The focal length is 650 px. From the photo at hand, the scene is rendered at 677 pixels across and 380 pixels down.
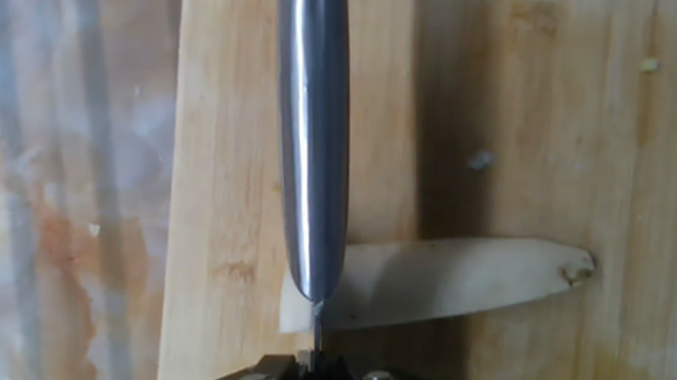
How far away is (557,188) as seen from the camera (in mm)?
279

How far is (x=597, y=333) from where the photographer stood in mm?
282

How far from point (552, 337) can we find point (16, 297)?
0.782 ft

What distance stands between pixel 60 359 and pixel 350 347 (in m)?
0.134

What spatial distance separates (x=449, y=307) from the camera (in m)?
0.267

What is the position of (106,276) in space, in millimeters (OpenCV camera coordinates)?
(-105, 39, 293)

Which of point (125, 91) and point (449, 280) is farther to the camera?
point (125, 91)

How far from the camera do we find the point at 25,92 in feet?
0.941

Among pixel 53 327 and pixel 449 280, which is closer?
pixel 449 280

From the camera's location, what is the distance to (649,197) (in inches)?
11.01

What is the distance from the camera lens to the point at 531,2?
274 mm

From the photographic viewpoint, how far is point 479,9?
27.4 cm

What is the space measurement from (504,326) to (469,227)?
45 millimetres

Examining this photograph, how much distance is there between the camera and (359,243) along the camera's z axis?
27.8 cm

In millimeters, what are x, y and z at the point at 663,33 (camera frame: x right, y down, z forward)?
(137, -66, 276)

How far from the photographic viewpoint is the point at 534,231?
0.916 feet

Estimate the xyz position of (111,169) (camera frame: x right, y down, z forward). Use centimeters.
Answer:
(-10.2, -0.9, 29.0)

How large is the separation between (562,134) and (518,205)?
1.40 inches

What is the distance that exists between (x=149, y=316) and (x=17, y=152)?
3.69 inches

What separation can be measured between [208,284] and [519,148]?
145 millimetres

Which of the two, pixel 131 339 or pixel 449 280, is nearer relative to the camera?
pixel 449 280
